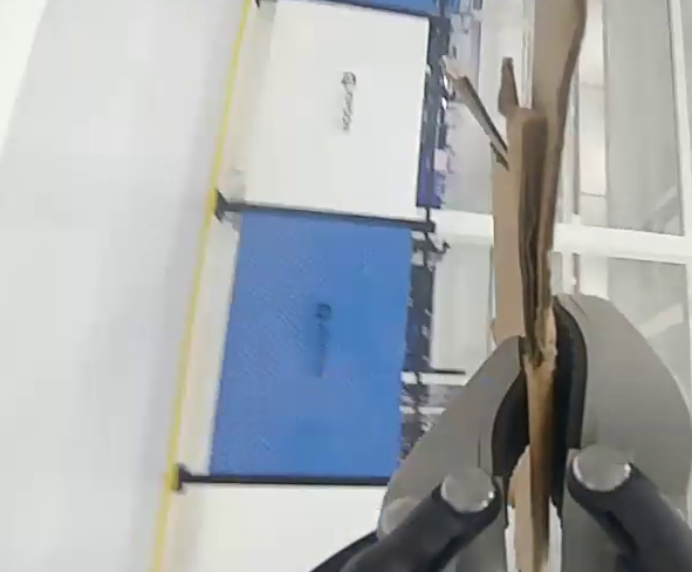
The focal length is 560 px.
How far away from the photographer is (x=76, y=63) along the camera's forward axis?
7.368 ft

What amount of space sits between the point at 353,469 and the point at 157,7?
238.0cm

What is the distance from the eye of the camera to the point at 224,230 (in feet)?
12.028

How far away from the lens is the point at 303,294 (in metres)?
3.456

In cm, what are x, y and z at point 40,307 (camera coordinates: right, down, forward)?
(-96.1, 7.0, 212.6)

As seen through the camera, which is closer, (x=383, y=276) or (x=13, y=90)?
(x=13, y=90)

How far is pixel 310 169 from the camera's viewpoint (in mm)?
3636

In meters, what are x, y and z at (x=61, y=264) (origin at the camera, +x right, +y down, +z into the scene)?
(-0.939, -0.074, 2.238)

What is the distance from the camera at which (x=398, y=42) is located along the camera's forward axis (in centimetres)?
376.6

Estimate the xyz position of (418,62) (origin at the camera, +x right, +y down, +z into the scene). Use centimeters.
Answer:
(50.0, -145.5, 372.3)

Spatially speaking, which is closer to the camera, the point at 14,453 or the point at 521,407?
the point at 521,407

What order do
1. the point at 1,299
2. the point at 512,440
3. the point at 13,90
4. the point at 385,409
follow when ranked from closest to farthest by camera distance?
the point at 512,440, the point at 13,90, the point at 1,299, the point at 385,409

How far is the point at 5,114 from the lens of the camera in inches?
26.94

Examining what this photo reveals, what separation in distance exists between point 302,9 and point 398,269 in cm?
184.9

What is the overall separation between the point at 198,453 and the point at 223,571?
635 millimetres

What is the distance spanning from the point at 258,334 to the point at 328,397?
0.550m

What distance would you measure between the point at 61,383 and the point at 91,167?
792mm

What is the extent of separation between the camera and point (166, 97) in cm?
298.2

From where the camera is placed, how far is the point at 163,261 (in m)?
3.059

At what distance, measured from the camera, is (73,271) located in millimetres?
2312

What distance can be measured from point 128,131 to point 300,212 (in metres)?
1.163

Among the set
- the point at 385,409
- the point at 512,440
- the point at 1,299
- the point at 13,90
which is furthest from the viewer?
the point at 385,409

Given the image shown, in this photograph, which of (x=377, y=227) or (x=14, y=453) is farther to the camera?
(x=377, y=227)
